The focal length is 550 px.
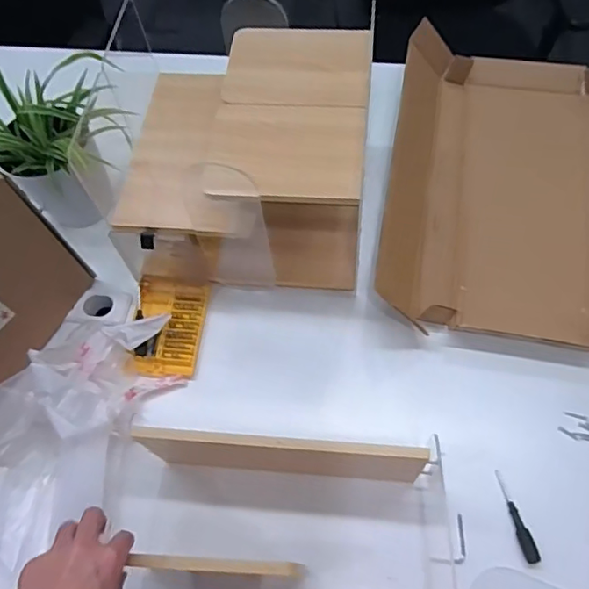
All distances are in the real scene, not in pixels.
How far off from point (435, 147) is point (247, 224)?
423 millimetres

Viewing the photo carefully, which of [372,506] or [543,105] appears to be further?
[543,105]

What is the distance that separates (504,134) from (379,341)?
18.45 inches

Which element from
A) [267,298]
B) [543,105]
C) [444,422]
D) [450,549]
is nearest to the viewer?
[450,549]

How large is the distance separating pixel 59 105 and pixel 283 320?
49.5 centimetres

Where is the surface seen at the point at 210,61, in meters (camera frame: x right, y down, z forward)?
(-0.142, -0.395, 0.930)

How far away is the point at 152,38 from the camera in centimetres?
235.9

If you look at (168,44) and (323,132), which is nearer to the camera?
(323,132)

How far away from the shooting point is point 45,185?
0.96 m

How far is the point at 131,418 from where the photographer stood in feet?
2.55

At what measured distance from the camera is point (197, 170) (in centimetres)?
70.6

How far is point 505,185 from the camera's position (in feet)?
3.06

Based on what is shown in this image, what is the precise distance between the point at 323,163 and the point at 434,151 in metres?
0.36

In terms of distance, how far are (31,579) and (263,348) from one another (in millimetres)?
431

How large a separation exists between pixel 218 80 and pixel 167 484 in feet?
1.85

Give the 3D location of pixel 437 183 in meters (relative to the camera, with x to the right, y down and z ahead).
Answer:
(0.247, -0.192, 0.941)

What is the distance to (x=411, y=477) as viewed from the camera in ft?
2.37

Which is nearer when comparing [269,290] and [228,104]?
[228,104]

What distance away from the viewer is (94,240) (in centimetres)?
97.6

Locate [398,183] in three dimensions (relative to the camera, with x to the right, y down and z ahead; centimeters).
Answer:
(16.3, -17.2, 85.0)

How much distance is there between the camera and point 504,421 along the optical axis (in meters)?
0.75

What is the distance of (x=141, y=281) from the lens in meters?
0.89

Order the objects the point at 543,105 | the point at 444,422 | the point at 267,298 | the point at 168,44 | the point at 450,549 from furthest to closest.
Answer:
the point at 168,44 > the point at 543,105 > the point at 267,298 > the point at 444,422 > the point at 450,549
